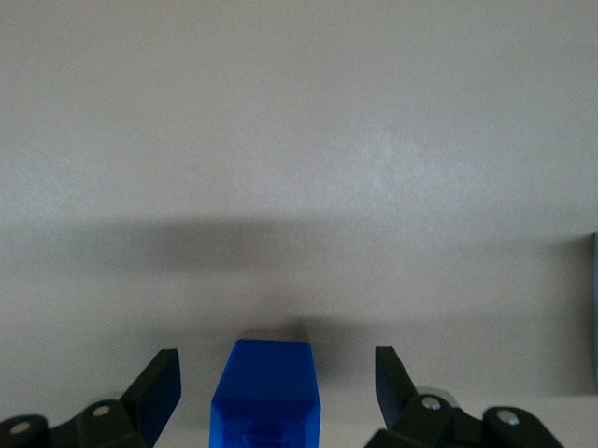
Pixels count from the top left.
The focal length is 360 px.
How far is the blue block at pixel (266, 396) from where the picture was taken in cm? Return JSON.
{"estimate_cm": 15.4}
